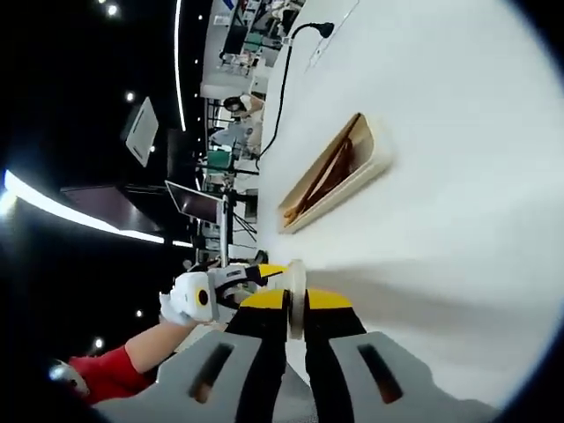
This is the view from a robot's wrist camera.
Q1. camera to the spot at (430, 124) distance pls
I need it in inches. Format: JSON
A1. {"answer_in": 3.7}

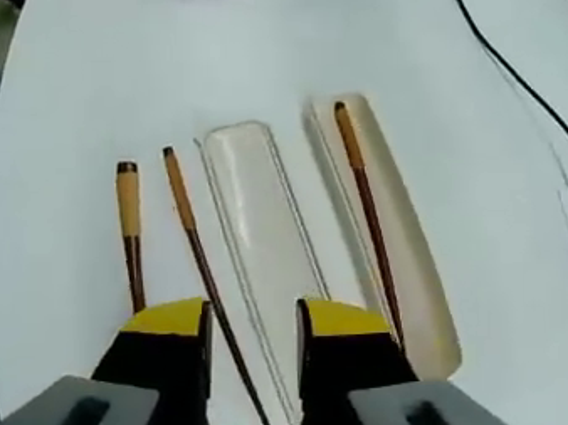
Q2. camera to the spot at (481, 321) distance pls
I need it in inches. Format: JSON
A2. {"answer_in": 10.5}

